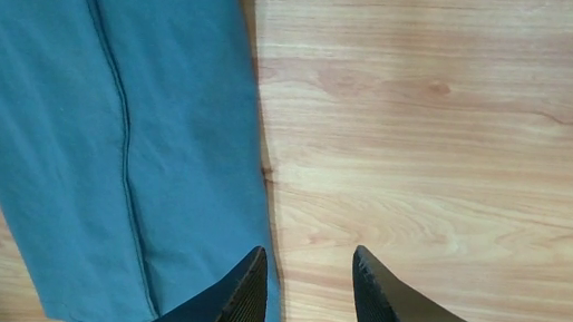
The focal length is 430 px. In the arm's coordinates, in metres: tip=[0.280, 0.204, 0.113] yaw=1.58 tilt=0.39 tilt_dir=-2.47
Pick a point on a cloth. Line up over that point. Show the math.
Cloth: at (109, 84)
Spot straight below the gripper: (357, 140)
Offset right in the picture ≈ -0.137 m
Offset up in the picture ≈ 0.024 m
Picture right, in the arm's axes = (cos(yaw), sin(yaw)) = (cos(1.58), sin(1.58)) = (-0.009, 1.000)
Picture up, in the arm's axes = (-sin(yaw), cos(yaw)) = (-1.000, -0.009)
Move = offset right × picture right + offset up × picture up = -0.137 × (-0.009, 1.000) + 0.024 × (-1.000, -0.009) = (-0.023, -0.137) m
Goal = tip + move = (0.280, 0.204) + (-0.023, -0.137) = (0.257, 0.067) m
Length of the move = √((-0.023)² + (-0.137)²) = 0.139 m
Lined up before the move (within 0.02 m)? 0.139 ≥ 0.02, so no
